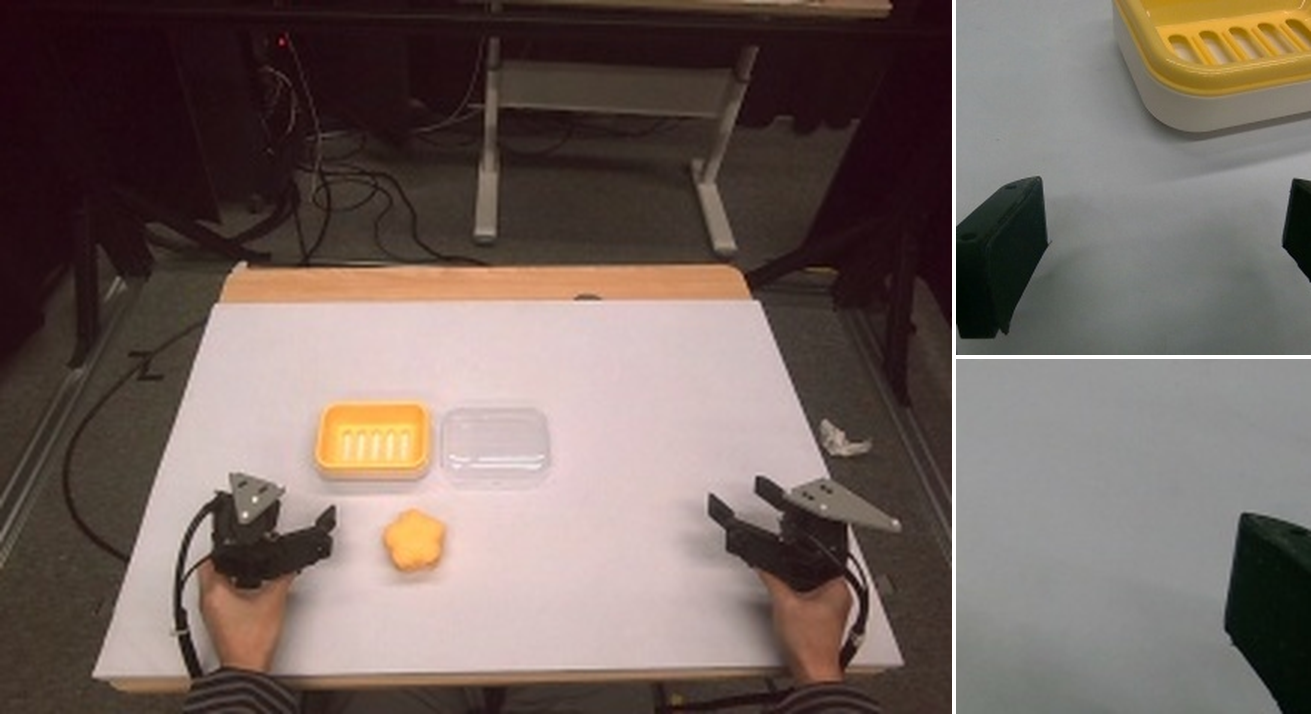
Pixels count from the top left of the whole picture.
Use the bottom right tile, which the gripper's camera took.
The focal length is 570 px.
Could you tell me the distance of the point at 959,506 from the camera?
165 mm

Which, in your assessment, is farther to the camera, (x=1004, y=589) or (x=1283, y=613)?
(x=1004, y=589)

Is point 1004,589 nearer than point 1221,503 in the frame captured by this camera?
Yes

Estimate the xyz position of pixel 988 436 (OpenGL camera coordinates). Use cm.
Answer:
(-4.9, 3.4, -18.7)

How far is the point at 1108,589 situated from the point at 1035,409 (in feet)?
0.267

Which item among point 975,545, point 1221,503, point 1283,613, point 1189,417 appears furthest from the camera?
point 1189,417

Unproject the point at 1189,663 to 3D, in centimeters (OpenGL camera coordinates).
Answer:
(1.2, -3.0, -13.9)

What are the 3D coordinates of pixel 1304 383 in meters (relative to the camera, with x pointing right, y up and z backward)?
(0.060, 0.056, -0.222)

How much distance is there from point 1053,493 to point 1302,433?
0.285 feet

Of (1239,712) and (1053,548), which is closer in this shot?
(1239,712)

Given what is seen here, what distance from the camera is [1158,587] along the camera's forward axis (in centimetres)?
15.3

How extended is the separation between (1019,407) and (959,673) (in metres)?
0.106

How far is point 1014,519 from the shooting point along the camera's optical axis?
16.3 centimetres

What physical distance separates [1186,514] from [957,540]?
6.7cm

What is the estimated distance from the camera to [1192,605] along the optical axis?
15.0 centimetres

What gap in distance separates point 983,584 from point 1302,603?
87 millimetres

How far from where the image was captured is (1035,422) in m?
0.194

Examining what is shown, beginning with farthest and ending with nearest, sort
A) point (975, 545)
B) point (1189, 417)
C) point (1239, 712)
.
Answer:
point (1189, 417) → point (975, 545) → point (1239, 712)

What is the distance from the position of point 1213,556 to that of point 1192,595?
0.015 metres

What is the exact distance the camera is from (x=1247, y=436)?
19.9cm

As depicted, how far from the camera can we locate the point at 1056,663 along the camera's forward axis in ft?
0.440

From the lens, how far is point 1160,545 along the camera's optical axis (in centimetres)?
16.3

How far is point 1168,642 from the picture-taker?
0.142 meters
